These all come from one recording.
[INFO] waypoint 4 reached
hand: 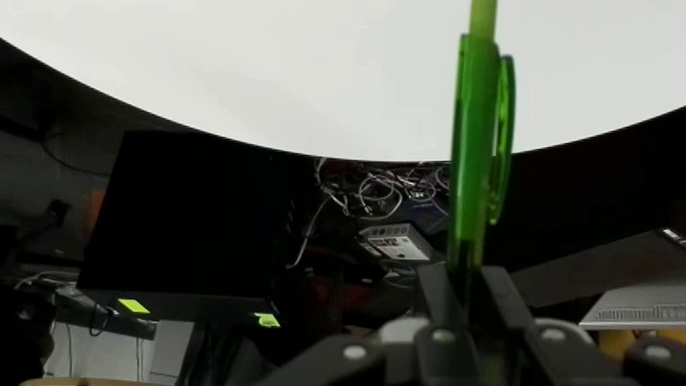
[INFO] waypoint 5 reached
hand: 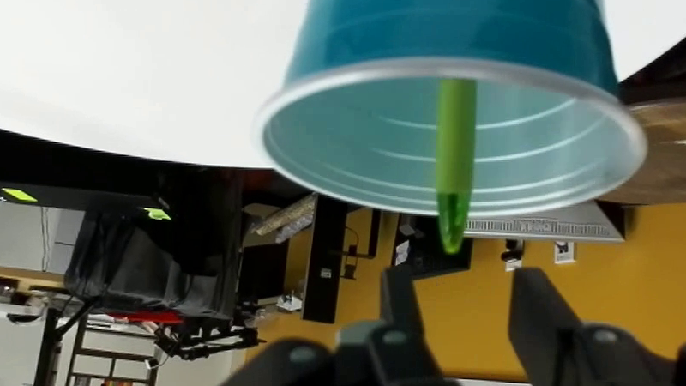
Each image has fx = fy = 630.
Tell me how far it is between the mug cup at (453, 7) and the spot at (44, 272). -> Around 1971 millimeters, point to point.
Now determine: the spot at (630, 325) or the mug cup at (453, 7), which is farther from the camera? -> Looks like the spot at (630, 325).
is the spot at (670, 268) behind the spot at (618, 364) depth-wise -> yes
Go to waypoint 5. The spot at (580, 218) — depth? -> About 1655 millimeters from the camera.
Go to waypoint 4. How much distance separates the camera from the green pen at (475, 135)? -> 155 millimeters or so.
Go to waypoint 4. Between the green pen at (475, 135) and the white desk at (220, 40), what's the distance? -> Somewhere around 301 millimeters.
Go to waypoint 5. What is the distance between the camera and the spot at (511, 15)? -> Close to 147 millimeters.
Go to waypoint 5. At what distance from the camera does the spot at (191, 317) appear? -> I'd say 2209 millimeters.
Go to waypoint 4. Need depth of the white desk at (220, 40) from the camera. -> I'd estimate 420 millimeters.
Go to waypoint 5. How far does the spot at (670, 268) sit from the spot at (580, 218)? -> My estimate is 256 millimeters.
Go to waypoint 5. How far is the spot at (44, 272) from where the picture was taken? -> Roughly 1870 millimeters.
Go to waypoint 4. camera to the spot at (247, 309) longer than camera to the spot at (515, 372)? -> yes
